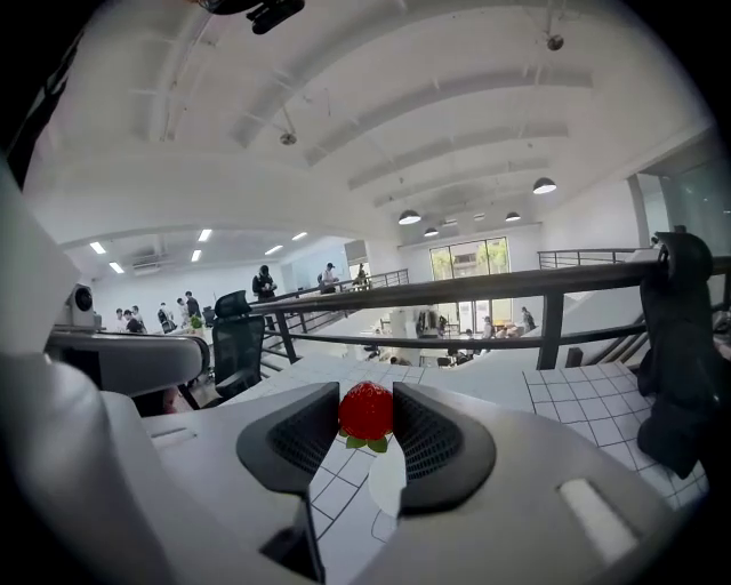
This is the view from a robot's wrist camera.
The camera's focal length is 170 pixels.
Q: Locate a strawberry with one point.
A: (366, 410)
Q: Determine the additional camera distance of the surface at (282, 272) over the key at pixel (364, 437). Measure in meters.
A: There isn't a key in this view.
